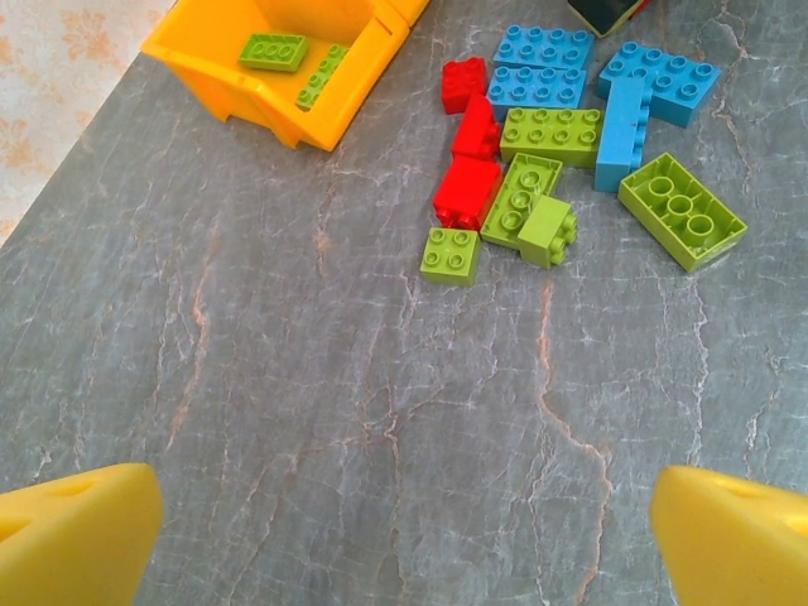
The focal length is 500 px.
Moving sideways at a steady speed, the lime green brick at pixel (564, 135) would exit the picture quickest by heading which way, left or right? Right
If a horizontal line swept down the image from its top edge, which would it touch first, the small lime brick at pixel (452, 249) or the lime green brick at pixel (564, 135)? The lime green brick
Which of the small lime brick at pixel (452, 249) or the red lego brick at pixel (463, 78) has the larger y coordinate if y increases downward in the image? The small lime brick
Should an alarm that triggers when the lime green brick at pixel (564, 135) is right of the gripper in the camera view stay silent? No
